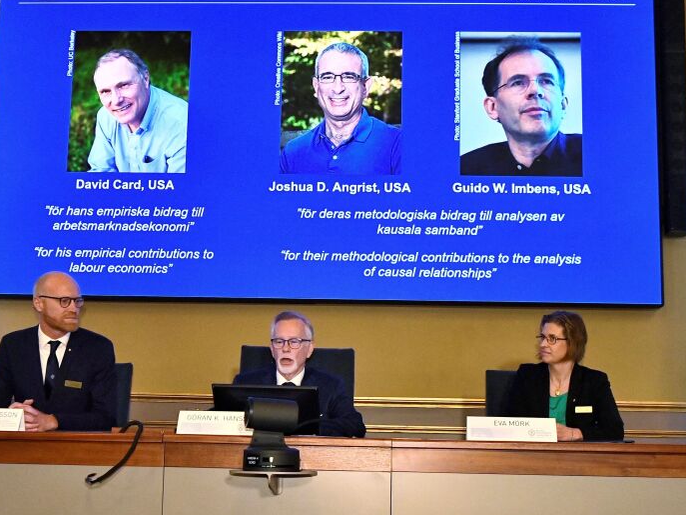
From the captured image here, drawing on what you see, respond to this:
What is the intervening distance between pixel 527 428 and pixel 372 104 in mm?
2481

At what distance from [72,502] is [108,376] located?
1.11m

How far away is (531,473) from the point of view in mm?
2812

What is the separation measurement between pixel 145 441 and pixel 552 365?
6.22 ft

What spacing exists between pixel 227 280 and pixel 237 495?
225 centimetres

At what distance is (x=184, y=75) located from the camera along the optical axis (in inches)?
201

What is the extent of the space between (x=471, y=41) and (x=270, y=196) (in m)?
1.27

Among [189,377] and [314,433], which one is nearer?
[314,433]

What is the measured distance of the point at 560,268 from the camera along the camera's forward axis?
4901 millimetres

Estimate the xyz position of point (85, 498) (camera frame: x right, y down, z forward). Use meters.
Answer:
(-0.71, 0.66, 2.79)

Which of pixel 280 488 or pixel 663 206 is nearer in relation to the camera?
pixel 280 488

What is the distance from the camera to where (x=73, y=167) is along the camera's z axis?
5.04 m

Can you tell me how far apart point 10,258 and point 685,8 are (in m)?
3.64

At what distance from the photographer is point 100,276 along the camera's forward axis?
16.3 feet

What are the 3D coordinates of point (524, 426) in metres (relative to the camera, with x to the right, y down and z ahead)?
(0.53, 0.49, 2.96)

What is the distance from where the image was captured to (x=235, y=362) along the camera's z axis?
499 cm

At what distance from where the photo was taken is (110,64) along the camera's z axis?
16.9 feet

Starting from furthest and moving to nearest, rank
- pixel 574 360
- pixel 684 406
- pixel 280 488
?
pixel 684 406, pixel 574 360, pixel 280 488

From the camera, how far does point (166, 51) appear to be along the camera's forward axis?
5.12 metres

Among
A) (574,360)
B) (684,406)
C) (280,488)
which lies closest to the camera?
(280,488)

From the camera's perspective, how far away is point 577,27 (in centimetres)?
507

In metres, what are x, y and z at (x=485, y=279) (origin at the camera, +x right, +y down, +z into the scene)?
(0.69, 0.11, 4.91)
